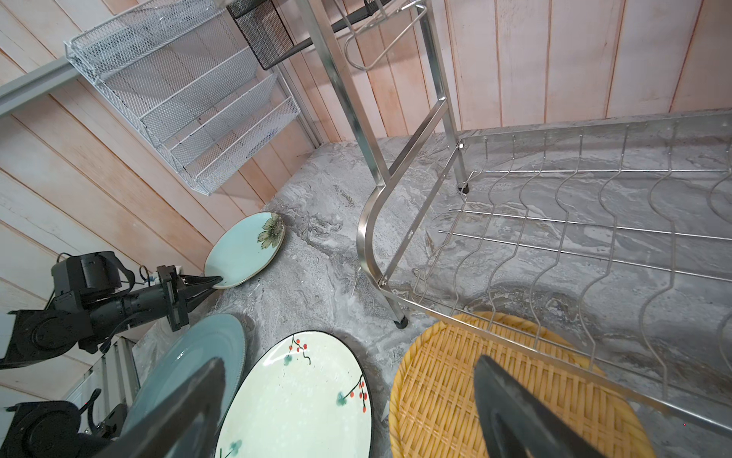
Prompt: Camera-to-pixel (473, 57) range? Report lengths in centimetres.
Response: 45.9 cm

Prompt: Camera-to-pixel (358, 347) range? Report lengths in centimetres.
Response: 32.2 cm

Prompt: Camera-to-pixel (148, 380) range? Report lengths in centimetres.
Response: 42.8 cm

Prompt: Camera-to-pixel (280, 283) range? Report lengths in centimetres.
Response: 47.2 cm

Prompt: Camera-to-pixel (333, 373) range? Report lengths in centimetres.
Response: 30.4 cm

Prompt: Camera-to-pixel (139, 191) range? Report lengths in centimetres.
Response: 59.1 cm

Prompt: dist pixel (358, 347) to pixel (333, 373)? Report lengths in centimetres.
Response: 4.1 cm

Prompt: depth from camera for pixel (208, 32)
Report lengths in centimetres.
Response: 57.8 cm

